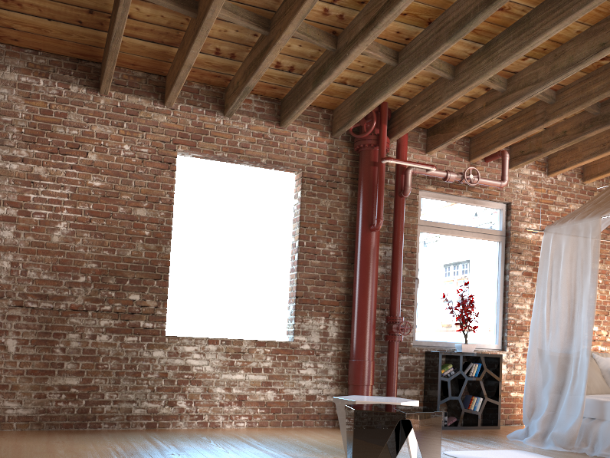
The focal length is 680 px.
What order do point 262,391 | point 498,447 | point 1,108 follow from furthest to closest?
1. point 262,391
2. point 1,108
3. point 498,447

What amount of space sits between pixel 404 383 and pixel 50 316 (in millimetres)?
3673

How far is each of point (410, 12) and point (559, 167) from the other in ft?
12.1

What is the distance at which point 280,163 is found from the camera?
7144 mm

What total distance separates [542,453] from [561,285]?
157 cm

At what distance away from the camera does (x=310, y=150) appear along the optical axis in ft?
23.9

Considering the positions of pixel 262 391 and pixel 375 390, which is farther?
pixel 375 390

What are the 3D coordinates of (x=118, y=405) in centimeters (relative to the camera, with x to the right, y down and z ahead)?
(-172, 163, 623)

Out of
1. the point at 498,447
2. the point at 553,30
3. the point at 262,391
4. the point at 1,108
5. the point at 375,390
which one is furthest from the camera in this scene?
the point at 375,390

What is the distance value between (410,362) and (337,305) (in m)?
1.08

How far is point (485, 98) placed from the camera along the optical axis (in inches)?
268

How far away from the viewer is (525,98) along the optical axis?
624 centimetres

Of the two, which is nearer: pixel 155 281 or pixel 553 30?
pixel 553 30

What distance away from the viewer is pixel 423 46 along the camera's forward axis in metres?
5.69

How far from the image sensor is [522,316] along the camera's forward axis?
7.98 meters

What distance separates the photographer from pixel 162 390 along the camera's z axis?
6382 mm

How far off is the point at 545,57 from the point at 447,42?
121cm

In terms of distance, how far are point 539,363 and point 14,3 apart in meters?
5.51

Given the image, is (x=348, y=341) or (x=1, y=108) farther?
(x=348, y=341)

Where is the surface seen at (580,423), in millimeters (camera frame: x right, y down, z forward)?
(2416, 1693, 5629)

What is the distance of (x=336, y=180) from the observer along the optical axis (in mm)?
7346

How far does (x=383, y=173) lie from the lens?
702 cm

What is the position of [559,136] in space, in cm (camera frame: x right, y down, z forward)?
(280, -101, 741)
